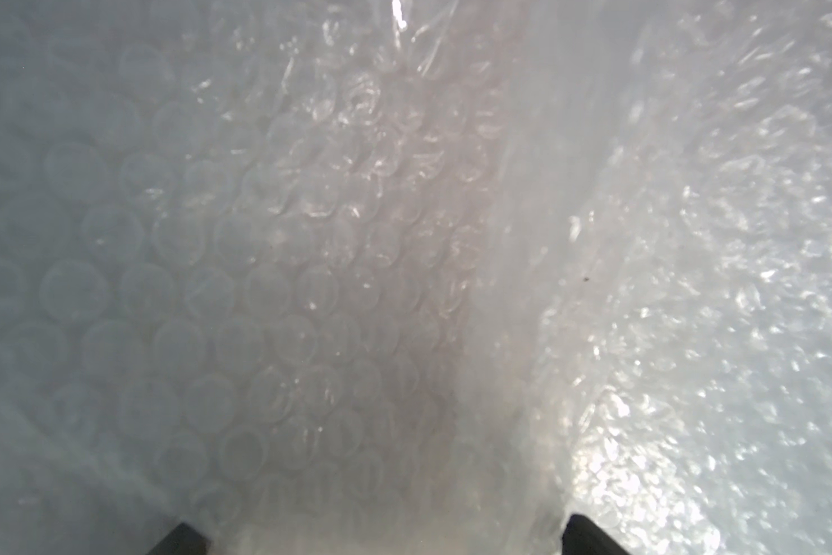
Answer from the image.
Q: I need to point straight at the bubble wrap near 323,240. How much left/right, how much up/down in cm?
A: left by 1.4 cm, up by 6.1 cm
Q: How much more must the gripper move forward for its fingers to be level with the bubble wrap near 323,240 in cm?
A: 2.0 cm
